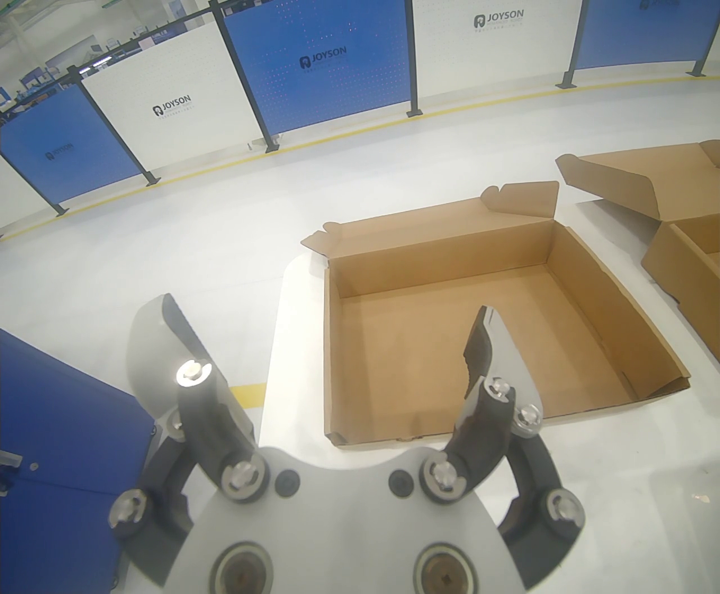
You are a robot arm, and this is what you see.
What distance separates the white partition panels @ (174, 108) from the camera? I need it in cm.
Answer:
~267.8 cm
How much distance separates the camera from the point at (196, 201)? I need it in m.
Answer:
~2.626 m
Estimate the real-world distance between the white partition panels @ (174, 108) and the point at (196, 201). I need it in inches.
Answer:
~42.1 in
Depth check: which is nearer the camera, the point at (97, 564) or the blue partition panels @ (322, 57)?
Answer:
the point at (97, 564)
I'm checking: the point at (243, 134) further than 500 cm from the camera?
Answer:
nope
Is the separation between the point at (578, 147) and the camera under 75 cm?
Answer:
nope
